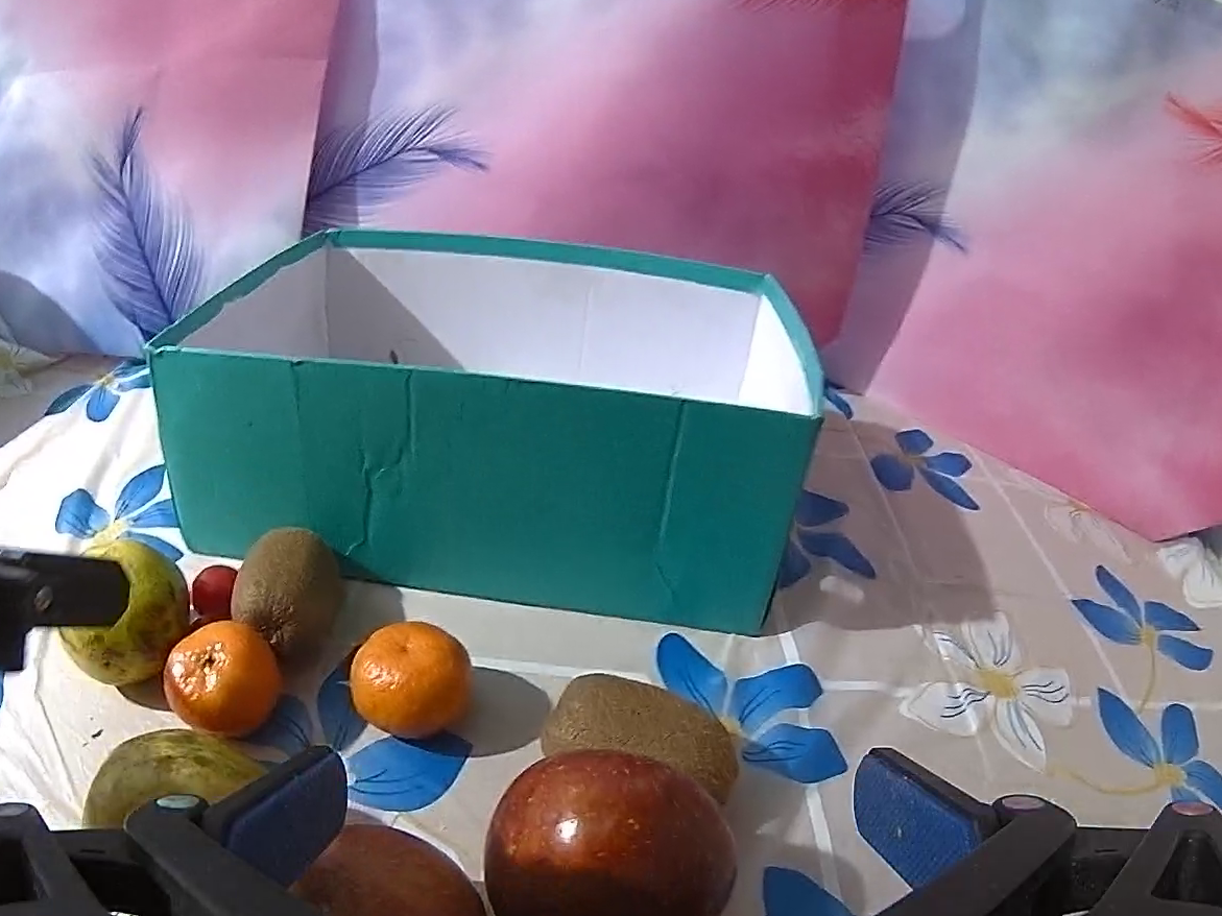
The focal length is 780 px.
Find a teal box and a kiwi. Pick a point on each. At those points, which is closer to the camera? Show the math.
Teal box: pixel (514, 420), depth: about 28.4 cm
Kiwi: pixel (601, 708), depth: about 25.8 cm
Depths: 25.8 < 28.4
Closer to the camera: kiwi
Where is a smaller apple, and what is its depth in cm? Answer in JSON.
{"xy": [213, 585], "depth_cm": 30.5}
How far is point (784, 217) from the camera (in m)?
0.48
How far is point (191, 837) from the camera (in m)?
0.08
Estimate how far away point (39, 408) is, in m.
0.45
